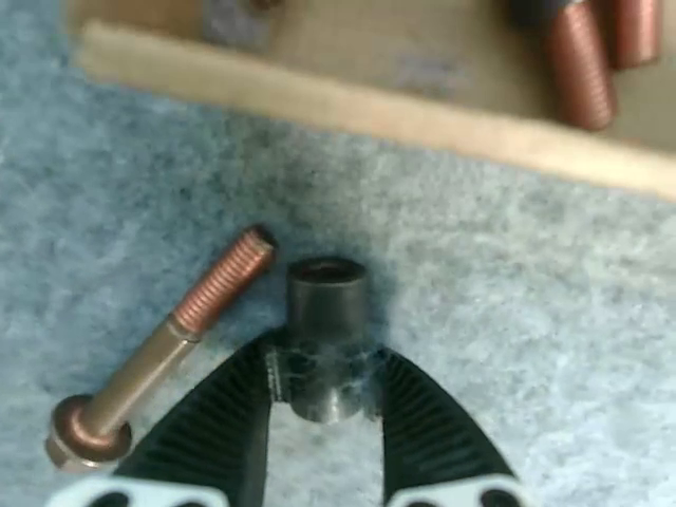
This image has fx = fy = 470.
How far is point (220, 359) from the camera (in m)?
0.119
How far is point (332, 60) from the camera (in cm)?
9.6
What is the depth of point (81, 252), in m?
0.109
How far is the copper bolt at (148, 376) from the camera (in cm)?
11.2
